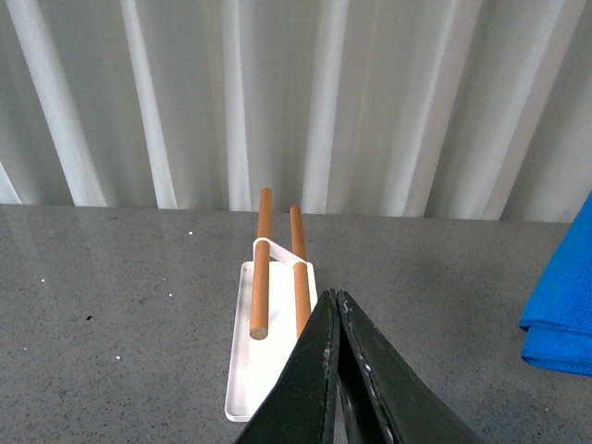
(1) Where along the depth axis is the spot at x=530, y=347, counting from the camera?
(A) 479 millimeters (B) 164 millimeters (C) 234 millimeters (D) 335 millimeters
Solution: D
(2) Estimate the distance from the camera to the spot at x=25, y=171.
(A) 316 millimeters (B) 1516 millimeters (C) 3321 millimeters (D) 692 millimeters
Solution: D
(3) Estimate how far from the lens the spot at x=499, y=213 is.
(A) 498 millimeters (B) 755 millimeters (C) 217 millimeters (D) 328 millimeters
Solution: B
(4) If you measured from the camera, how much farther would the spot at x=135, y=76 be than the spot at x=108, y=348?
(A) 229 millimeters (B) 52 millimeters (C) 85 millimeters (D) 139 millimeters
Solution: D
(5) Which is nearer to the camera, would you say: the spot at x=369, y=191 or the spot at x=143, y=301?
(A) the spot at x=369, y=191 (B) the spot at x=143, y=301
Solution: B
